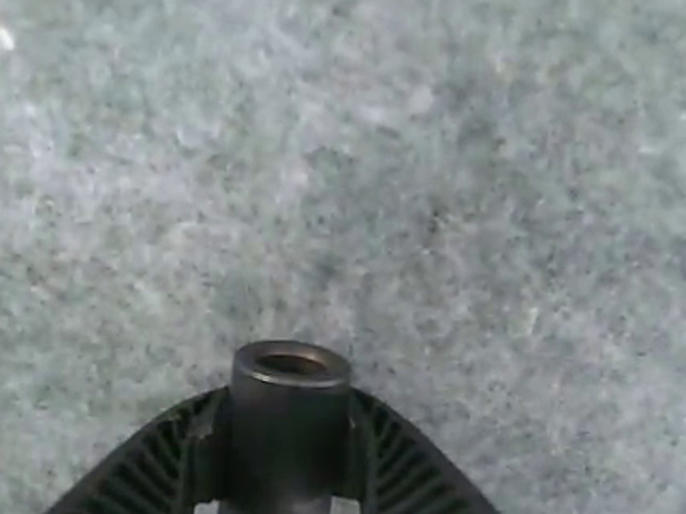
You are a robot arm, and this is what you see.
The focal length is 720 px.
Prompt: In this picture, how far from the camera is the point at 433,367? Give it in centimetres. Leave out the unit.
Response: 12.4

Prompt: Estimate the distance between the camera and the point at 515,361. Give it in centimetres. Leave out the unit.
Response: 12.6

Prompt: Distance of the point at 338,42 from the lens? Give it in centimetres. Leave out the unit.
Response: 11.9

Prompt: Say the depth of the point at 651,228. Give it in centimetres. Leave out the unit.
Response: 12.7

Prompt: How far is the point at 645,29 from me, looking through this camera? Give it in centimetres. Leave out the unit.
Response: 12.4

